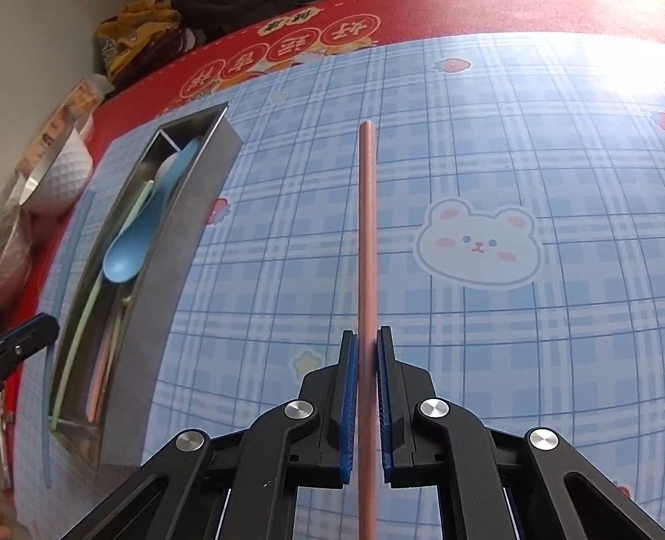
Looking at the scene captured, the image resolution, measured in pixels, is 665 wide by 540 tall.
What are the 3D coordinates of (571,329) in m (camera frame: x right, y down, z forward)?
(0.107, 0.028, 0.129)

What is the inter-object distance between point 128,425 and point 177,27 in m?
0.939

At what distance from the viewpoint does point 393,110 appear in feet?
0.760

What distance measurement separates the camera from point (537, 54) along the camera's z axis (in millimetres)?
210

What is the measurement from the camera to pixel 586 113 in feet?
0.561

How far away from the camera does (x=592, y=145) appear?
0.526ft

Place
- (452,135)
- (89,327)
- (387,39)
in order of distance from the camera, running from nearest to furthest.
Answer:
(452,135), (89,327), (387,39)

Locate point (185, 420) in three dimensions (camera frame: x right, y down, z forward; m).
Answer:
(-0.091, 0.091, 0.183)

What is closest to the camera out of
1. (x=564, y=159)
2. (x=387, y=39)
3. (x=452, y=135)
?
(x=564, y=159)

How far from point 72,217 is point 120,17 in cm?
74.6

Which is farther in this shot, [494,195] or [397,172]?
[397,172]

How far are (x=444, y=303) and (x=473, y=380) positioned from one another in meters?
0.039

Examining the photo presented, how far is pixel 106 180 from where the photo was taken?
37.8 cm

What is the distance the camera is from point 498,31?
9.44 inches

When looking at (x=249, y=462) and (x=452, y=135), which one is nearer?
(x=249, y=462)

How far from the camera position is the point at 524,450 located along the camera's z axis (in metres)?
0.062

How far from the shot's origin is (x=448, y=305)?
15.8 centimetres

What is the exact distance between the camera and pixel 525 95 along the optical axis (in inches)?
7.70

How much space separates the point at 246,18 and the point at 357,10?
0.776 m

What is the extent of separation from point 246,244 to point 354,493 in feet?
0.530

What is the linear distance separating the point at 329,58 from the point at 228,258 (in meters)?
0.227

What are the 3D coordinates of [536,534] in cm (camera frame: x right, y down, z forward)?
(3.9, 5.4, 4.5)

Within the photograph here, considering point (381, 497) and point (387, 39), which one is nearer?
point (381, 497)
